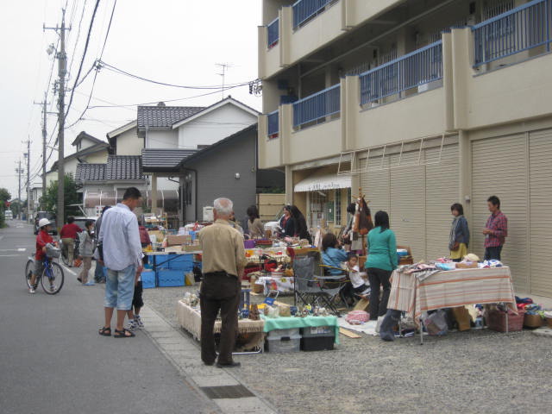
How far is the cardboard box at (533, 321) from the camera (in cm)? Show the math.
Opposite edges: (523, 321), (543, 321)
Real size: about 29.0 cm
Size in pixels = 543 - 523 = 20 px
Focal length: about 670 px
Depth = focal length * real size / size in pixels = 670 * 29.0 / 20 = 971.5 cm
